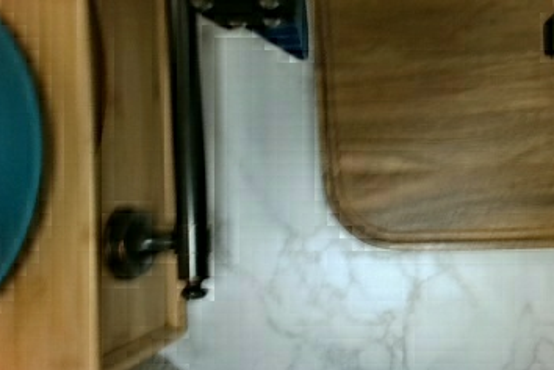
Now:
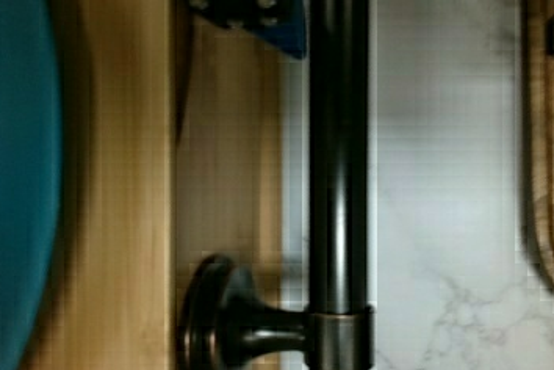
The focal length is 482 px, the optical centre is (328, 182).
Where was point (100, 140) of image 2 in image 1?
[61, 138]
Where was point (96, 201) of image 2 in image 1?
[60, 166]
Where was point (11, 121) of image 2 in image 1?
[21, 130]
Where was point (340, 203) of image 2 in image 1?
[189, 168]
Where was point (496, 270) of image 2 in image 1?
[313, 216]
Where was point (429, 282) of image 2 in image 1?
[275, 227]
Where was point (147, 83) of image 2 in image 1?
[83, 111]
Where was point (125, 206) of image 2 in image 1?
[73, 167]
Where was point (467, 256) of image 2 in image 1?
[296, 209]
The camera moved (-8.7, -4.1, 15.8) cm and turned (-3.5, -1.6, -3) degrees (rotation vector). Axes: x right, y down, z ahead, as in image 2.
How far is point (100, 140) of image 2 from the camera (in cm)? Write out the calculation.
In image 1: (61, 138)
Lens distortion: small
With the camera's turn undone = (61, 138) rotated by (3.5, 1.6, 3) degrees = (80, 95)
Shift in y = 95 - 140 = -45 px
Pixels from centre = 95 - 182 = -87 px
Depth = (focal length * move down - pixels from centre * move ahead) / shift = (482 * (-4.1) - (-87) * 15.8) / (-45) = (-1976.2 - (-1374.6)) / (-45) = -601.6 / (-45) = 13.4 cm
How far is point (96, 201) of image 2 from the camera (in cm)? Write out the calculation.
In image 1: (60, 166)
Lens distortion: small
With the camera's turn undone = (60, 166) rotated by (3.5, 1.6, 3) degrees = (78, 123)
Shift in y = 123 - 201 = -78 px
Pixels from centre = 123 - 182 = -59 px
Depth = (focal length * move down - pixels from centre * move ahead) / shift = (482 * (-4.1) - (-59) * 15.8) / (-78) = (-1976.2 - (-932.2)) / (-78) = -1044 / (-78) = 13.4 cm
